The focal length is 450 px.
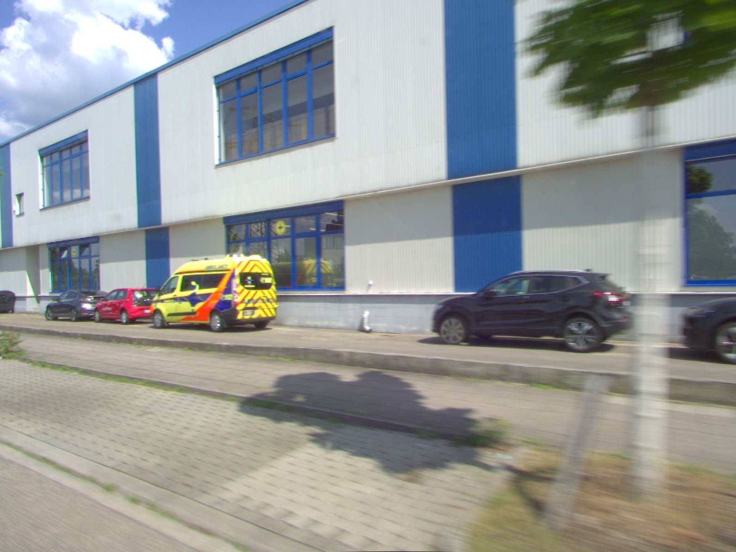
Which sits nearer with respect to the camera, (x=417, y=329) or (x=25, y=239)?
(x=417, y=329)

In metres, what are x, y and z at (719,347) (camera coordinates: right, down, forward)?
(5.76, 1.12, 7.04)

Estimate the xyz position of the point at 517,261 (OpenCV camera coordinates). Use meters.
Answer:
(3.90, -0.37, 11.53)

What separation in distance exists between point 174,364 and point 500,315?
6.37 metres

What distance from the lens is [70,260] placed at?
88.5 feet

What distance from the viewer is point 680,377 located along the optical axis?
6073 mm

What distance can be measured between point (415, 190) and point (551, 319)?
19.7 feet

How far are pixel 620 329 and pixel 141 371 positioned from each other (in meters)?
8.43

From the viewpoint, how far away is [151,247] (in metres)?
21.8

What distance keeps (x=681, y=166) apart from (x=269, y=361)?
9.35 metres

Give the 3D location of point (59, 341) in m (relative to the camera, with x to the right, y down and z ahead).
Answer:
(-7.71, 1.59, 11.79)

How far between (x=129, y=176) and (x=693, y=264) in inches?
898

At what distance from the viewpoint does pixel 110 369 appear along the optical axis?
7812 mm

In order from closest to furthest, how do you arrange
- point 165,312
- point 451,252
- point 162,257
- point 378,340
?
1. point 378,340
2. point 451,252
3. point 165,312
4. point 162,257

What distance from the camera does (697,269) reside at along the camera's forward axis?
30.4ft

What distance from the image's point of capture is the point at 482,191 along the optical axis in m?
12.1

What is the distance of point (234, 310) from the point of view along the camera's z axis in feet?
47.4

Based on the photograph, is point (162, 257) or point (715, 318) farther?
point (162, 257)

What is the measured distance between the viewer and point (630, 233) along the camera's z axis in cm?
994

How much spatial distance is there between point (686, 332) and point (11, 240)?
37236 millimetres

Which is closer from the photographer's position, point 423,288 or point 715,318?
point 715,318

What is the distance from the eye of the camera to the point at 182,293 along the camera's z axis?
1589cm

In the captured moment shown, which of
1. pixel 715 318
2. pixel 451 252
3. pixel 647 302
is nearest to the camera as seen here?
pixel 647 302
